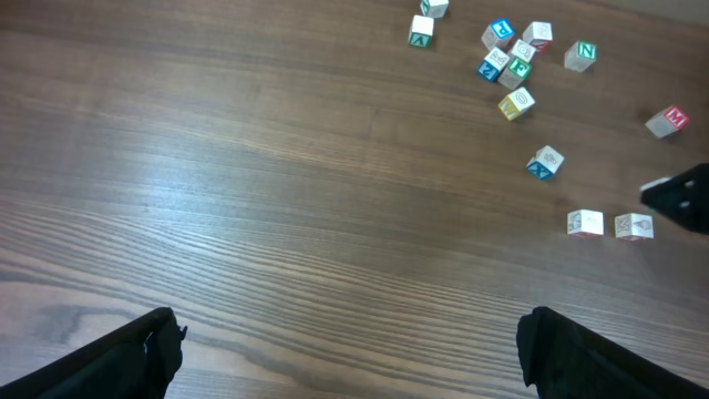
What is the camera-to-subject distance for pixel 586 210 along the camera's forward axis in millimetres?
500

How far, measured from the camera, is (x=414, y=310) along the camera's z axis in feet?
1.454

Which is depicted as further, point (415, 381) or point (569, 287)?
point (569, 287)

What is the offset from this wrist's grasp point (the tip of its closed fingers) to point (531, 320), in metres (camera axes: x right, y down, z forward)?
(0.049, -0.001, 0.002)

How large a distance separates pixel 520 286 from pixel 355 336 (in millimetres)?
222

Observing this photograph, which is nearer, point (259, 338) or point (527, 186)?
point (259, 338)

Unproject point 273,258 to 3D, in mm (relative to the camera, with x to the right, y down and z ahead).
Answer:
(-101, 72, 445)

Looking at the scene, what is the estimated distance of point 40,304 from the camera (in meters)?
0.408

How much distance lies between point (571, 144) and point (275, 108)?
432 mm

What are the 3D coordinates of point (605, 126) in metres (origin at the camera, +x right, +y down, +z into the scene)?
(0.379, -0.111, 0.539)

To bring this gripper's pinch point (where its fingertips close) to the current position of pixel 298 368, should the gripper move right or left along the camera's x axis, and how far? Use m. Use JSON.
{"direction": "left", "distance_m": 0.064}

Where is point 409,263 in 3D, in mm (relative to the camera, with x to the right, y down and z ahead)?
(69, 80, 459)

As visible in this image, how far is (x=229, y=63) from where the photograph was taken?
512mm

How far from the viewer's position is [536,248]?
478 millimetres

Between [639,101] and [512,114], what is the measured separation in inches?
8.85

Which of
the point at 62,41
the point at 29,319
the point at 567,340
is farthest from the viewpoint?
the point at 62,41

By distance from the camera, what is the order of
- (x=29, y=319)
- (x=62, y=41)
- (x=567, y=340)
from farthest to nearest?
(x=62, y=41)
(x=29, y=319)
(x=567, y=340)

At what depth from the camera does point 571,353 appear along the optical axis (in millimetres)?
78

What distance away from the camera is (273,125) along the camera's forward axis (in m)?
0.493

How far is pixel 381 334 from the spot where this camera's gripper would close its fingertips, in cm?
36.2

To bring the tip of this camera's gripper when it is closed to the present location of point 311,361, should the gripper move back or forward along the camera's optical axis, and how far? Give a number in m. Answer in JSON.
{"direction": "forward", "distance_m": 0.322}

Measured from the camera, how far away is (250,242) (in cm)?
44.8

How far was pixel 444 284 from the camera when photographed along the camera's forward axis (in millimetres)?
455

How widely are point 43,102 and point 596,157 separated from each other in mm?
773

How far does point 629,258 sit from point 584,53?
306 mm

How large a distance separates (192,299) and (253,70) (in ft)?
1.049

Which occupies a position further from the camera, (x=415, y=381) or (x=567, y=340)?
(x=415, y=381)
